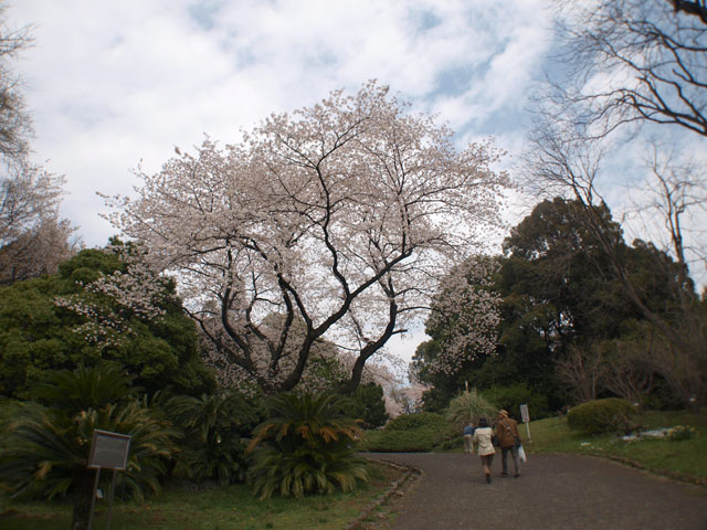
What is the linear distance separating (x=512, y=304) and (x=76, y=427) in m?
23.4

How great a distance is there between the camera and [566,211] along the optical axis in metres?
14.7

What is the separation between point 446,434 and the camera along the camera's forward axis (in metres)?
19.0

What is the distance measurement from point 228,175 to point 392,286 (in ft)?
18.0

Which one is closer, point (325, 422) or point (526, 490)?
point (526, 490)

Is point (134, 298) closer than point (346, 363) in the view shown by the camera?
Yes

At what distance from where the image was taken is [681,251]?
9102 mm

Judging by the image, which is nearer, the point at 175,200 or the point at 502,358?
the point at 175,200

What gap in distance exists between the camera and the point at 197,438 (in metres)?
10.6

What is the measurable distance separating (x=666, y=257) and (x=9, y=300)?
15800 mm

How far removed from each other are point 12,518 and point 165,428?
9.87 ft

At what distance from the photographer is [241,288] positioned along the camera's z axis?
1184 cm

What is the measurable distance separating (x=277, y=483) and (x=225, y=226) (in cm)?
564

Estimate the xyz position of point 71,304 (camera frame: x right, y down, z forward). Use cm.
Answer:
(-719, 100, 1119)

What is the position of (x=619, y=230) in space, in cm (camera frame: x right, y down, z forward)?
(711, -93, 1174)

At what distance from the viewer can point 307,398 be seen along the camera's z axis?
31.9 feet

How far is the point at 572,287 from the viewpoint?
24.4 metres

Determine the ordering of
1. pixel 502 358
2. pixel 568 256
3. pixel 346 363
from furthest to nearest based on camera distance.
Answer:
pixel 502 358
pixel 346 363
pixel 568 256

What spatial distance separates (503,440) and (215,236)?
7949 mm

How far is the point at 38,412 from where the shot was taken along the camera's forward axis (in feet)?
20.6

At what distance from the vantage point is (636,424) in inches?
488

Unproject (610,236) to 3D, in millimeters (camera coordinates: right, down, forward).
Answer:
(6857, -752, 11719)

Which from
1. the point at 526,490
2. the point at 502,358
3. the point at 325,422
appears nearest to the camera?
the point at 526,490
